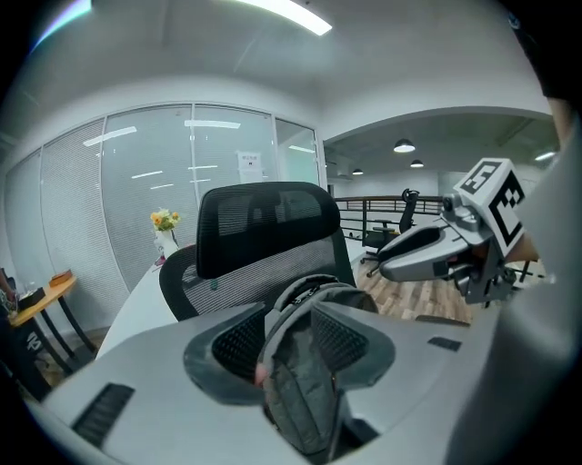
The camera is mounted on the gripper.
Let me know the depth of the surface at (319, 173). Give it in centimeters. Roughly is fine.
I'd say 234 cm.
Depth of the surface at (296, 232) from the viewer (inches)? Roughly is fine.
Estimated at 13 in.
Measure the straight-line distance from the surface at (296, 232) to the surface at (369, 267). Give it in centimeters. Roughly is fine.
They're about 186 cm apart.
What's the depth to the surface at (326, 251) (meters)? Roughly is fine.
It's 0.44 m away.
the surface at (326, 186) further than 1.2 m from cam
Yes
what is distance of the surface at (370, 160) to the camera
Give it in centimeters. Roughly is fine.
That's 479 cm.
